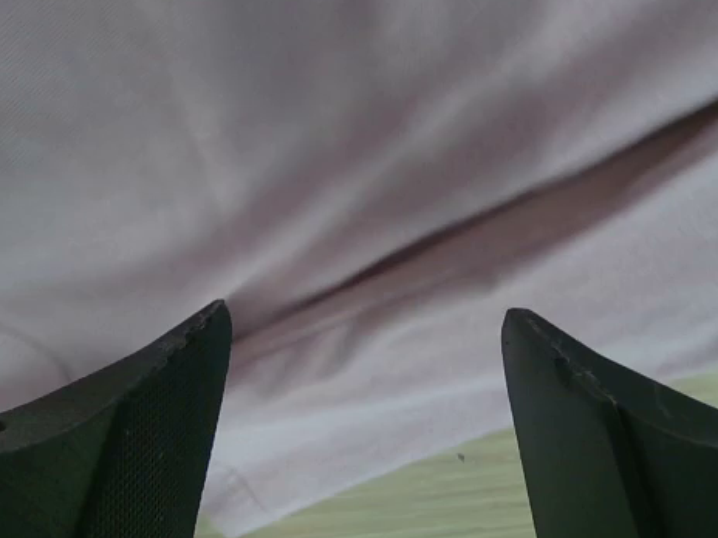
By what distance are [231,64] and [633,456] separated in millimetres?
111

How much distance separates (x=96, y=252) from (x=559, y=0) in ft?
0.442

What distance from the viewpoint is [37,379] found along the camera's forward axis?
0.206m

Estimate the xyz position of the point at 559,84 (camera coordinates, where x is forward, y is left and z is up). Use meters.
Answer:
(0.144, -0.049, 0.045)

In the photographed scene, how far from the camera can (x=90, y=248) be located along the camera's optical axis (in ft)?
0.554

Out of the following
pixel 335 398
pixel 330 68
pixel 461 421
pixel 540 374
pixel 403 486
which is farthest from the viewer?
pixel 403 486

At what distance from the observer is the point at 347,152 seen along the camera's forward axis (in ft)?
0.503

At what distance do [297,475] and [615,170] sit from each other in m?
0.189

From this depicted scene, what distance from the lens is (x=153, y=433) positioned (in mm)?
98

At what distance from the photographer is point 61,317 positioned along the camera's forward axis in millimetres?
185

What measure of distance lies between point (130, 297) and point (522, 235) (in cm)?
11.6

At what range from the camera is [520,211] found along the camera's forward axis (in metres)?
0.173

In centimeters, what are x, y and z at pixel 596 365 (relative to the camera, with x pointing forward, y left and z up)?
(10.1, -4.0, -1.6)

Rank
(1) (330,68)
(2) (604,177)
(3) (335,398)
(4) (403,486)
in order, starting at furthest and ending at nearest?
(4) (403,486) → (3) (335,398) → (2) (604,177) → (1) (330,68)

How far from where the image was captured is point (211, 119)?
14.5 centimetres

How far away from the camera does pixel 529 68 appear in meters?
0.140

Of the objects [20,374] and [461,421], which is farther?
[461,421]

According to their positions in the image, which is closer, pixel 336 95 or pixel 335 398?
pixel 336 95

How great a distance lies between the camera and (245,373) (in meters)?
0.212

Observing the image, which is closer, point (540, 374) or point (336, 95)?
point (540, 374)

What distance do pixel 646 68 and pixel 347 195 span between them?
0.081 metres

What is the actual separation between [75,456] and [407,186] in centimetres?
10.9

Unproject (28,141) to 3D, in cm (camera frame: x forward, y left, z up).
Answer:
(14.6, 7.9, 3.1)
